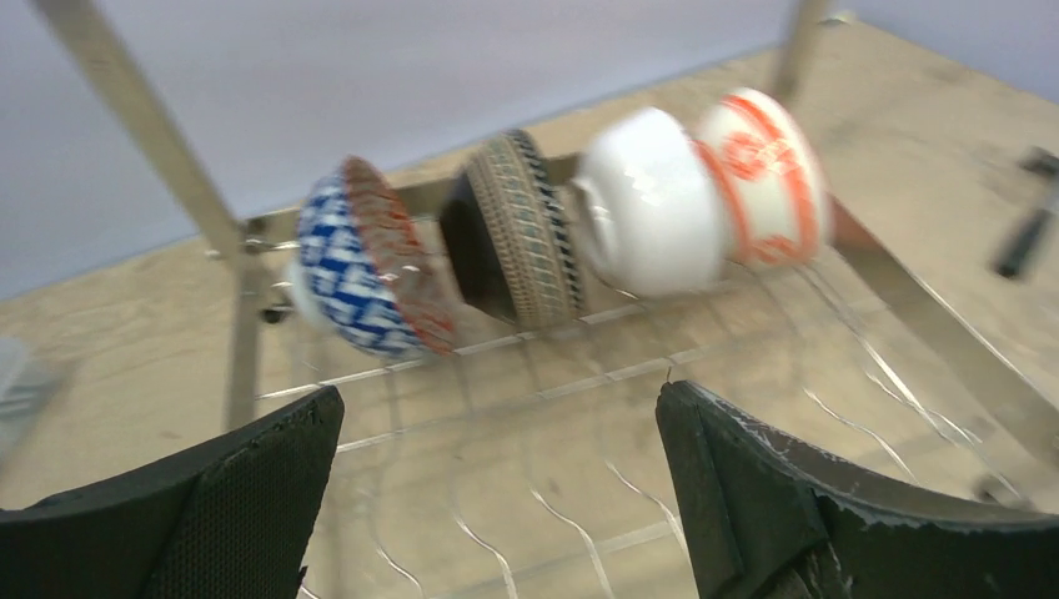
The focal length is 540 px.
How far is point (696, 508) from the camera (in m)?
0.120
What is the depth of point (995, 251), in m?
0.404
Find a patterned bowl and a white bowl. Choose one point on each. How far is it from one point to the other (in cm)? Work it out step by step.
Patterned bowl: at (376, 292), depth ≈ 24.0 cm
White bowl: at (652, 217), depth ≈ 26.6 cm
Gap in the image plane ≈ 13.4 cm
Depth gap = 26.6 - 24.0 = 2.6 cm
Total distance = √(gap in the image plane² + depth gap²) = √(13.4² + 2.6²) = 13.6 cm
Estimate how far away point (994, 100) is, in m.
0.540
